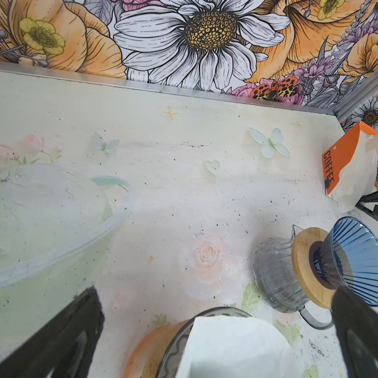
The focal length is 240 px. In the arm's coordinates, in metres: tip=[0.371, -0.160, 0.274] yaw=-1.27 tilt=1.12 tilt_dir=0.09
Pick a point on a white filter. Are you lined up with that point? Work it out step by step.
White filter: at (236, 351)
Spot straight below the gripper: (128, 333)
Error right in the picture ~ 0.065 m
Error up in the picture ~ -0.016 m
Picture right, in the arm's axes = (cos(yaw), sin(yaw)) = (cos(-1.27), sin(-1.27)) = (0.296, -0.955)
Picture up, in the arm's axes = (-sin(yaw), cos(yaw)) = (0.955, 0.296)
Move = error right * picture right + error up * picture up = 0.065 * (0.296, -0.955) + (-0.016) * (0.955, 0.296) = (0.004, -0.067) m
New position = tip + move = (0.371, -0.160) + (0.004, -0.067) = (0.375, -0.227) m
Distance to move = sqrt(0.004**2 + (-0.067)**2) = 0.067 m
Lined up (within 0.02 m)? 0.067 >= 0.02, so no
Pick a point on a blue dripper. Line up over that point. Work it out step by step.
Blue dripper: at (353, 259)
Spot straight below the gripper: (128, 333)
Error right in the picture ~ 0.269 m
Error up in the picture ~ 0.077 m
Picture right, in the arm's axes = (cos(yaw), sin(yaw)) = (cos(-1.27), sin(-1.27)) = (0.296, -0.955)
Picture up, in the arm's axes = (-sin(yaw), cos(yaw)) = (0.955, 0.296)
Move = error right * picture right + error up * picture up = 0.269 * (0.296, -0.955) + 0.077 * (0.955, 0.296) = (0.153, -0.234) m
New position = tip + move = (0.371, -0.160) + (0.153, -0.234) = (0.524, -0.394) m
Distance to move = sqrt(0.153**2 + (-0.234)**2) = 0.280 m
Lined up before the move (within 0.02 m)? 0.280 >= 0.02, so no
